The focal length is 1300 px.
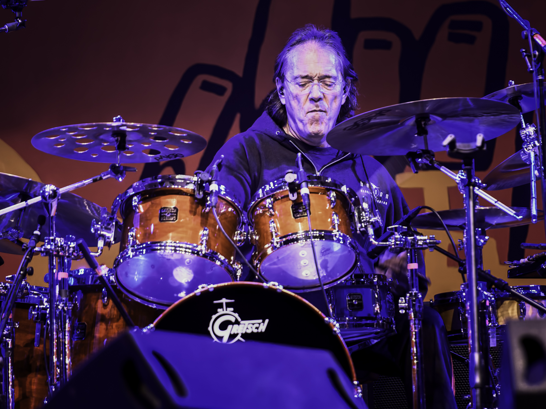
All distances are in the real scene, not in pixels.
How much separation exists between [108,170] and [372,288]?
54.1 inches

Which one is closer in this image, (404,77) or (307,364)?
(307,364)

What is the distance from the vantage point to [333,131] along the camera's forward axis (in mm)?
5803

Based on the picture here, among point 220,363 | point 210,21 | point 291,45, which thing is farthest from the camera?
point 210,21

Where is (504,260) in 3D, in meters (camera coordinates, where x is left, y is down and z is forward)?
(-1.64, 0.39, 9.23)

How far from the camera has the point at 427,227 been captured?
283 inches

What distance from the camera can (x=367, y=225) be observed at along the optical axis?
5913mm

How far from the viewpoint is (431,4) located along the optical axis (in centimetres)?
979

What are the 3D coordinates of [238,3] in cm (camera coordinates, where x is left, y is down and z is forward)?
(26, -154, 995)

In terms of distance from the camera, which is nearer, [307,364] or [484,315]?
[307,364]

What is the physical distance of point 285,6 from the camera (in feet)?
32.5

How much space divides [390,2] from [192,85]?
162 cm

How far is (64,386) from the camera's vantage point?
235 centimetres

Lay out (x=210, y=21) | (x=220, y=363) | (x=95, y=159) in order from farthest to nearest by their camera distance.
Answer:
(x=210, y=21) > (x=95, y=159) > (x=220, y=363)

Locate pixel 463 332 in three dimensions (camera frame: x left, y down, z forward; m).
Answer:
(-1.01, 0.68, 6.93)

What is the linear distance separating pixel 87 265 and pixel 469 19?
3.43 metres

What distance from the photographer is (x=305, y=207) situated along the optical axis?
569cm

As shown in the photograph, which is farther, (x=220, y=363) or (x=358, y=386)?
(x=358, y=386)

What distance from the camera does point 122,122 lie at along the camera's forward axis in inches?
238

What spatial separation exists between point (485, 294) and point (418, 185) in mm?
3867

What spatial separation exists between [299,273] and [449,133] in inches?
36.7

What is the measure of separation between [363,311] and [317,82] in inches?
104

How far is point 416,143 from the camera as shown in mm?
6092
